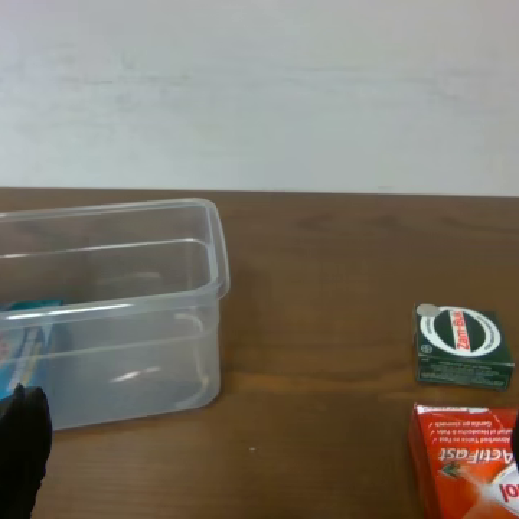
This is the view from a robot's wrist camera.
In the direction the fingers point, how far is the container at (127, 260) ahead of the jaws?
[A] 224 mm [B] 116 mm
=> A
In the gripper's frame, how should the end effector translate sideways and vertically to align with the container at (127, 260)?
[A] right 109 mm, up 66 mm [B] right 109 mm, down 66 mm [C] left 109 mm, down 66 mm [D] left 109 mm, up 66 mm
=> C
